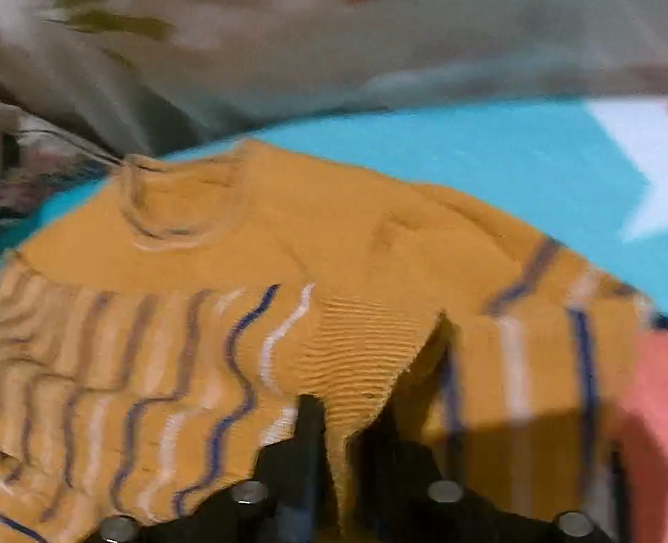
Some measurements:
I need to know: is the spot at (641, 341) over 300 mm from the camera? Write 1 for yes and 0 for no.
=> 0
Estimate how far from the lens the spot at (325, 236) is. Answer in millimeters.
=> 187
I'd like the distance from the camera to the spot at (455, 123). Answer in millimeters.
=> 206
